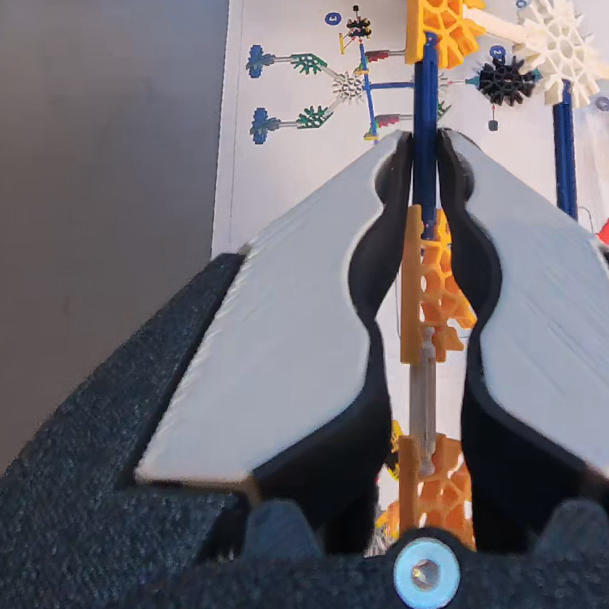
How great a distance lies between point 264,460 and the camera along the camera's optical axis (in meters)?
0.071

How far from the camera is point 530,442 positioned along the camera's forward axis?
0.221 ft

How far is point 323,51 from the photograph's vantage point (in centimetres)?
23.5

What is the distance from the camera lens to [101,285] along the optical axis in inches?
9.08

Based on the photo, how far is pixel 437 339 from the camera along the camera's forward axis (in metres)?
0.137

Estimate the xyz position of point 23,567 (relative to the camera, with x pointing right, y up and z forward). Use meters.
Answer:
(-0.025, -0.023, 0.068)

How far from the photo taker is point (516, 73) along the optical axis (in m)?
0.213

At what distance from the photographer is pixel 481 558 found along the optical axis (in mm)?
55

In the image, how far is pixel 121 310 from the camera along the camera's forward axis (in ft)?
0.745

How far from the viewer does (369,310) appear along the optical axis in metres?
0.086
